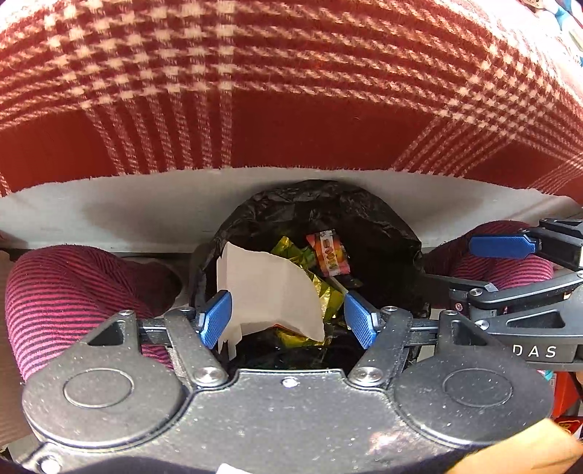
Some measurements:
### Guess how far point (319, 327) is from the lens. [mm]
350 mm.

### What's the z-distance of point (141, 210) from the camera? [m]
0.375 m.

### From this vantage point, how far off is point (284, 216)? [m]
0.341 m.

